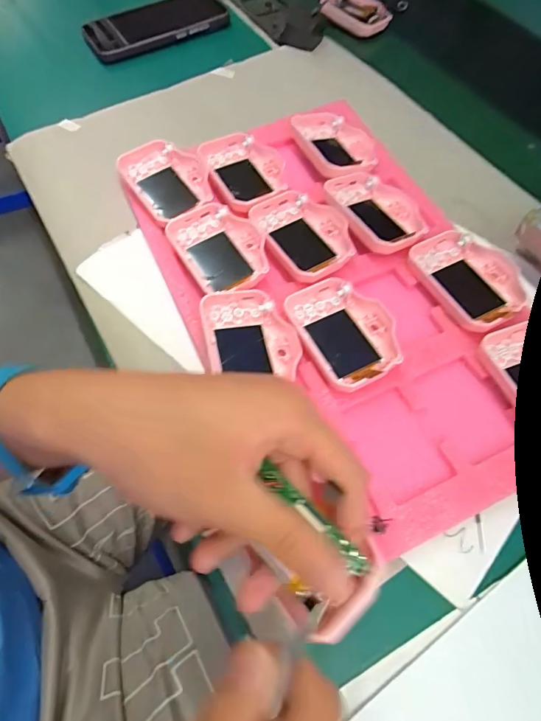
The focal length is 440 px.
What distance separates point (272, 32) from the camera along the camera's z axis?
536 millimetres

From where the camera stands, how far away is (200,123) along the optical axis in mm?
483

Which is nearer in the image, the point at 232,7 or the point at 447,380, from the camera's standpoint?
the point at 447,380

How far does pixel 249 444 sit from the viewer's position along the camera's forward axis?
184 millimetres

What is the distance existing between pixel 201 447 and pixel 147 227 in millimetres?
240

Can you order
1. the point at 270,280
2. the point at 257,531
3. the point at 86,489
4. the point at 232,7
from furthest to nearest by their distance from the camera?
the point at 232,7 > the point at 86,489 > the point at 270,280 > the point at 257,531

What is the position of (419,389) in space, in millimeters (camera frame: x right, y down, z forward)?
(100, 19, 293)

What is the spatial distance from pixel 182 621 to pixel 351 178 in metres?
0.403

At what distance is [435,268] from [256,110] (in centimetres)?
29.5

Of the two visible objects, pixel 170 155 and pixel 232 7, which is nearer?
pixel 170 155

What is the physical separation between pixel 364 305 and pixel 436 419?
0.303 ft

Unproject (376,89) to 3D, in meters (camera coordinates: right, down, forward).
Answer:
(0.112, -0.286, 0.461)

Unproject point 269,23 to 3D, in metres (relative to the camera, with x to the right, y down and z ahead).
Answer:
(-0.001, -0.411, 0.534)

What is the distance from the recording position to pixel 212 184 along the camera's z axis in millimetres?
361

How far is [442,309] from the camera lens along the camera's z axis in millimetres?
319

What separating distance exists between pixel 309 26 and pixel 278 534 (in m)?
0.535

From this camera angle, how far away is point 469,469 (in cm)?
26.4

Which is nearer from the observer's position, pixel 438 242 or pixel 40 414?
pixel 40 414

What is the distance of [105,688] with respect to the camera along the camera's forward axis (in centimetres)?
32.6

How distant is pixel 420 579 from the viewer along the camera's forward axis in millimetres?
249

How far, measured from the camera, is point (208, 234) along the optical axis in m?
0.350

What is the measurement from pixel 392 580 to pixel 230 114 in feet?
1.577

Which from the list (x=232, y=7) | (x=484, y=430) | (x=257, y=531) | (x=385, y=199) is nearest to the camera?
(x=257, y=531)
